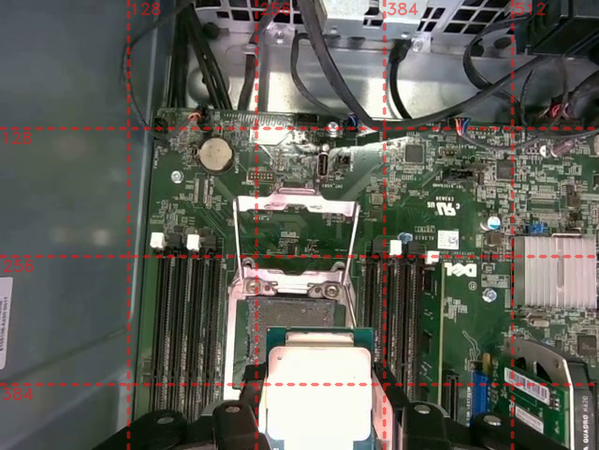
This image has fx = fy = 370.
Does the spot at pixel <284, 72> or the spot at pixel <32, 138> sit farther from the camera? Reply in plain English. Given the spot at pixel <284, 72> and the spot at pixel <32, 138>, the farther one from the lens is the spot at pixel <284, 72>.
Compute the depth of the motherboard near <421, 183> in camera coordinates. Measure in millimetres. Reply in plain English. From where the picture was taken, the motherboard near <421, 183> is about 231 mm away.
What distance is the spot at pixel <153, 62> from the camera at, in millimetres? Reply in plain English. Measured from the camera, the spot at pixel <153, 62> is 227 mm away.
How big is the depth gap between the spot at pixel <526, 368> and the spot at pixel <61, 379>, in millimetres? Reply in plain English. The distance from the camera to the spot at pixel <526, 368> exceeds that to the spot at pixel <61, 379> by 31 mm.
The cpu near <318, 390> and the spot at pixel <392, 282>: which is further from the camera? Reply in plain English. In terms of distance to the camera, between the cpu near <318, 390> and the spot at pixel <392, 282> the larger belongs to the spot at pixel <392, 282>.
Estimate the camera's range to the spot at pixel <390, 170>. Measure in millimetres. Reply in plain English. The spot at pixel <390, 170> appears at a camera distance of 231 mm.
